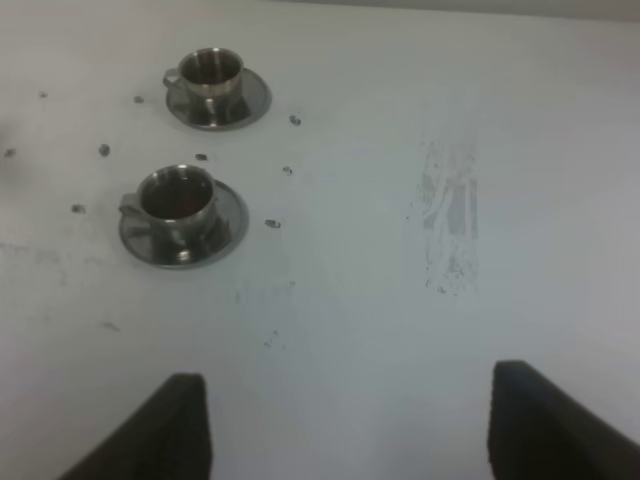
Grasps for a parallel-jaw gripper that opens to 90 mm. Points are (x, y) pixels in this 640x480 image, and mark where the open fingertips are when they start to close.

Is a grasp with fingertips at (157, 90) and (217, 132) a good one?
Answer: No

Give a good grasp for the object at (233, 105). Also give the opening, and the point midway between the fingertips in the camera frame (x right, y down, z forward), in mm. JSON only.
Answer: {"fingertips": [[167, 102], [261, 84]], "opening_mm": 89, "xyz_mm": [-96, -140, 564]}

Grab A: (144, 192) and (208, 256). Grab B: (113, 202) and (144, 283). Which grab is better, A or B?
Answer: A

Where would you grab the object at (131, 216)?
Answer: [[116, 241], [228, 245]]

